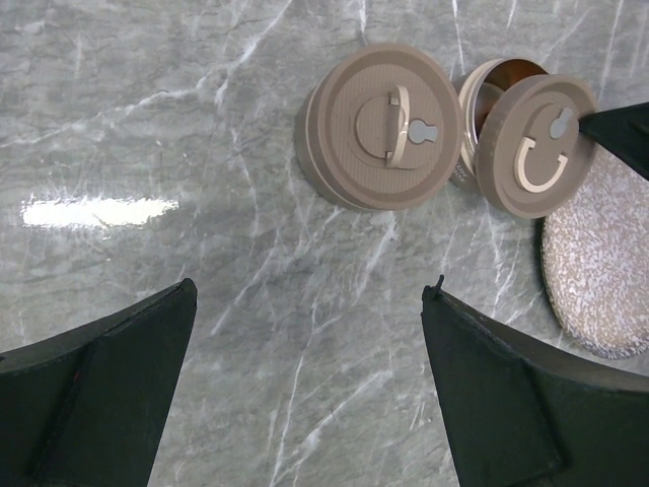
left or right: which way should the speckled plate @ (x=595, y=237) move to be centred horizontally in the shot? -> left
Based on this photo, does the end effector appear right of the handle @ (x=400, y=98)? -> no
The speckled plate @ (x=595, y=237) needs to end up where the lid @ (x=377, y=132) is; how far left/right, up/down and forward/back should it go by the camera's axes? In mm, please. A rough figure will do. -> left: 269 mm, up: 70 mm, back: 166 mm
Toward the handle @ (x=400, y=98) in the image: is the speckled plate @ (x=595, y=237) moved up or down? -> up
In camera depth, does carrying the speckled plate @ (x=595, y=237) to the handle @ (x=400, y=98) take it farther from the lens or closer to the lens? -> closer
